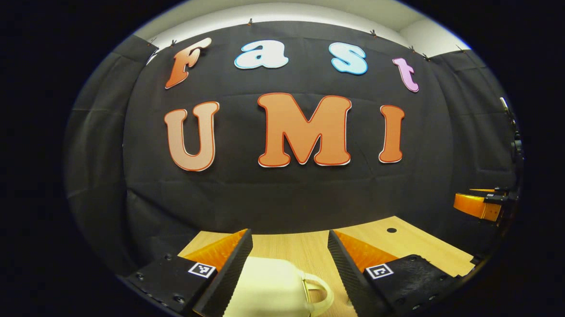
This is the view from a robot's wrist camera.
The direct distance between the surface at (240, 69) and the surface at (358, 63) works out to 51 centimetres.
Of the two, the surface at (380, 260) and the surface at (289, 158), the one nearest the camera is the surface at (380, 260).
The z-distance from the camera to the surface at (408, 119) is 54 centimetres.
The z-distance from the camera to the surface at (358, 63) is 51 centimetres.
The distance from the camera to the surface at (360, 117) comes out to 56 centimetres.
